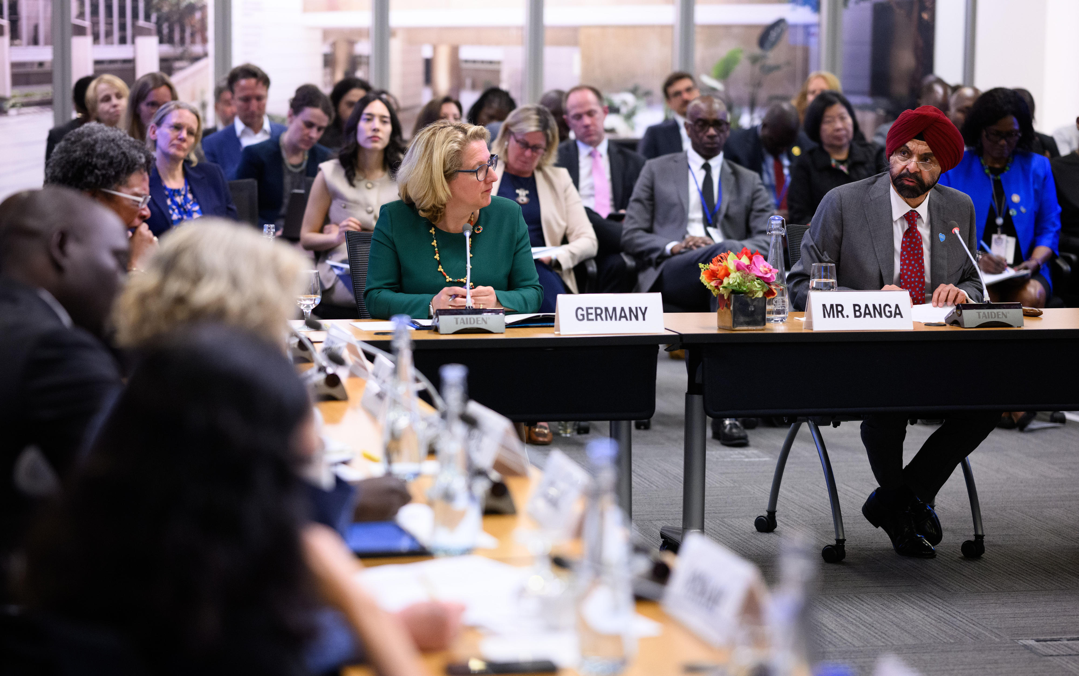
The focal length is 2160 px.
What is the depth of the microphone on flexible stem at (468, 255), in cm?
636.9
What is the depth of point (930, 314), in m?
6.47
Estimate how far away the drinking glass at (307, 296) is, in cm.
602.0
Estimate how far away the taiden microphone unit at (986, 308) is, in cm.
597.3
